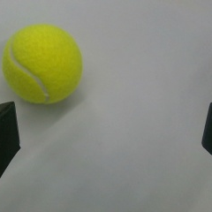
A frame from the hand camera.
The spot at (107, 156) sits 19 cm from the camera.
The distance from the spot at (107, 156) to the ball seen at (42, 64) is 11 cm.
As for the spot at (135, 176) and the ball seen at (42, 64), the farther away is the spot at (135, 176).
